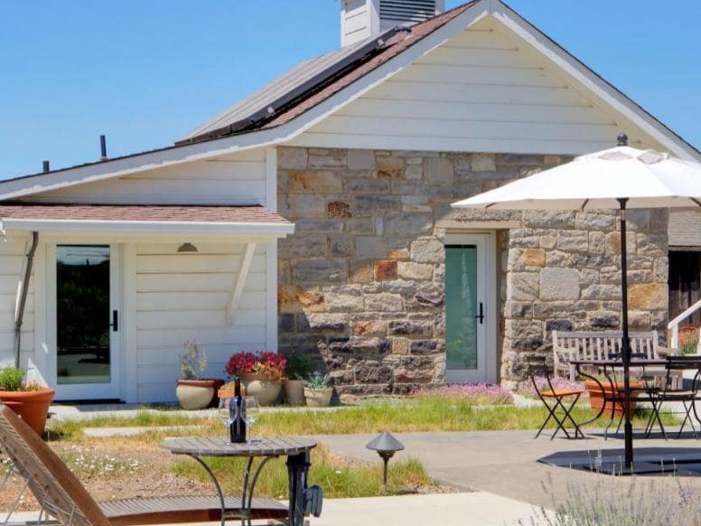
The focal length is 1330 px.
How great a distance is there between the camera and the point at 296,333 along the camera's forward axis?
57.0ft

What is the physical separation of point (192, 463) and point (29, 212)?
5.49 meters

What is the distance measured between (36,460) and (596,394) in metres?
10.2

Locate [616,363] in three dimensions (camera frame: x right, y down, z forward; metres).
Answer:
(2.36, 0.89, 11.77)

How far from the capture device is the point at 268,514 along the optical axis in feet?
23.7

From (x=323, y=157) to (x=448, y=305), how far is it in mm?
2899

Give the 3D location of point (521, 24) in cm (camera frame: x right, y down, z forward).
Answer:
(231, -322, 1802)

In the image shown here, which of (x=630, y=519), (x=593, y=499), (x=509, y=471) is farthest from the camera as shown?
(x=509, y=471)

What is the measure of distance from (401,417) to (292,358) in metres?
2.65

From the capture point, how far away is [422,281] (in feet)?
58.8

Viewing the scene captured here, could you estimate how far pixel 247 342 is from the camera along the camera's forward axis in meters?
17.1

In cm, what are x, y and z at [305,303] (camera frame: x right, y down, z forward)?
(-59, 53, 1741)

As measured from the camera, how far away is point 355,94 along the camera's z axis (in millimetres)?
17424

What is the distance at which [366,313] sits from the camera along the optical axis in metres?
17.7

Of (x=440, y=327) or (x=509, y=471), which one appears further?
(x=440, y=327)

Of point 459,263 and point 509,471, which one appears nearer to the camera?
point 509,471

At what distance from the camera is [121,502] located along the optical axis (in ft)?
23.5

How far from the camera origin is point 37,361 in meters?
16.1

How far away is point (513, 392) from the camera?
18.3 m

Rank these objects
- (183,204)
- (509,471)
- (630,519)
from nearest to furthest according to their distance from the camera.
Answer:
(630,519), (509,471), (183,204)

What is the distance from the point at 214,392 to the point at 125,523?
934 cm

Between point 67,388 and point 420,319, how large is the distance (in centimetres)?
479
